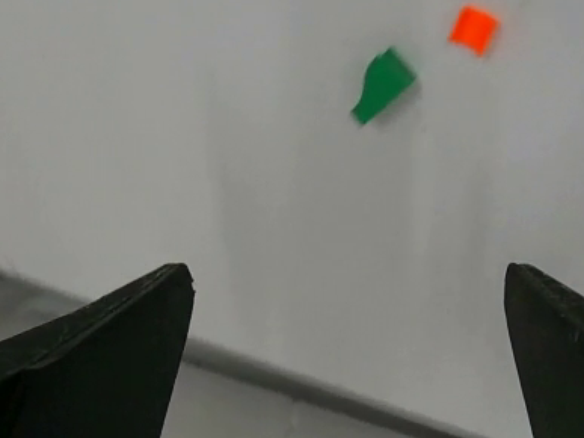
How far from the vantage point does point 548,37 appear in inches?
9.09

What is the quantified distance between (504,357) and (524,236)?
81 millimetres

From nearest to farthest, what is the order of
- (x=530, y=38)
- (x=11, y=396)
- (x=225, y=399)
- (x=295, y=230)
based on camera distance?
1. (x=11, y=396)
2. (x=530, y=38)
3. (x=295, y=230)
4. (x=225, y=399)

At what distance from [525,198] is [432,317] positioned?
97mm

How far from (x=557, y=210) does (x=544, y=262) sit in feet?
0.098

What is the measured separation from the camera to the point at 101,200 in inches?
17.03

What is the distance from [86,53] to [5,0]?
0.064m

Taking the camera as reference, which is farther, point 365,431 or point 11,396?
point 365,431

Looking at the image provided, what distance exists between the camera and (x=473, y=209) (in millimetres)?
287

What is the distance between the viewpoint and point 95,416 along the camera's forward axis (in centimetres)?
10.6

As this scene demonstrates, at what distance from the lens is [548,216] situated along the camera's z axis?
0.878ft

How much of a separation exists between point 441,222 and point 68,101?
0.253 meters

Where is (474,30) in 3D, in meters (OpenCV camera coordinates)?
(0.077, -0.079, 0.240)

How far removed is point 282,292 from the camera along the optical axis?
1.263 feet

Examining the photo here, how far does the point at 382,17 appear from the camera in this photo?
264mm

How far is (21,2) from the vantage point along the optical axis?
1.236ft

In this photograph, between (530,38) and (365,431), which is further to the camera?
(365,431)

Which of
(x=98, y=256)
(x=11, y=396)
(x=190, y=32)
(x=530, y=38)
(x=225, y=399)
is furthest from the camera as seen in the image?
(x=225, y=399)

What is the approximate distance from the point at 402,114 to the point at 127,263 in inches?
10.15

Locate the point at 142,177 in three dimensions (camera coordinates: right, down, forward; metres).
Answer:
(-0.096, -0.027, 0.399)

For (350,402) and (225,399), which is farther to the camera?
(225,399)

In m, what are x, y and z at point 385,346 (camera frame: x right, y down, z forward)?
(0.058, 0.079, 0.363)

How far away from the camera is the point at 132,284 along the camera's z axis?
0.440 feet
